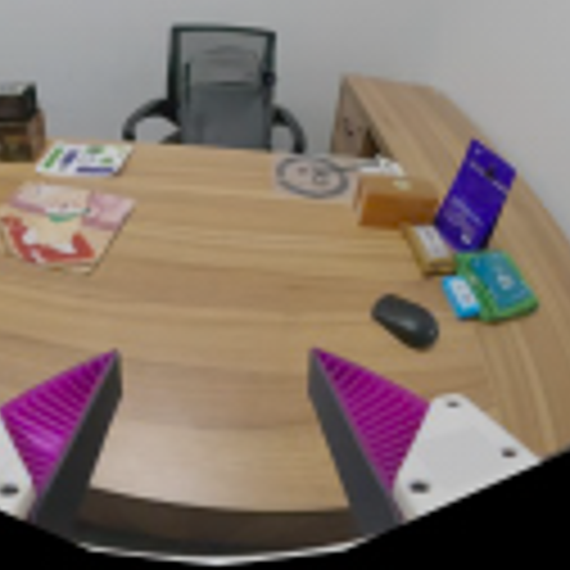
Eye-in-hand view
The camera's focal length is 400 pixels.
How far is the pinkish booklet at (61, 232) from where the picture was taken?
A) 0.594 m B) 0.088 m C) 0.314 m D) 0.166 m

A)

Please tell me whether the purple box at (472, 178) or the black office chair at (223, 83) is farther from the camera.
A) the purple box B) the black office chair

B)

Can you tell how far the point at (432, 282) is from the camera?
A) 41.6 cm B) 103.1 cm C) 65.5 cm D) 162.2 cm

C)

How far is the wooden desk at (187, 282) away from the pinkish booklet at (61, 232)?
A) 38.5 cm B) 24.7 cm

B)

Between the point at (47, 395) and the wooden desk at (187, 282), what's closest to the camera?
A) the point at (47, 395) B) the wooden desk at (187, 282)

A)

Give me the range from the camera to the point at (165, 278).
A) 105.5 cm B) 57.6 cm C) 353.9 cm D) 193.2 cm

B)

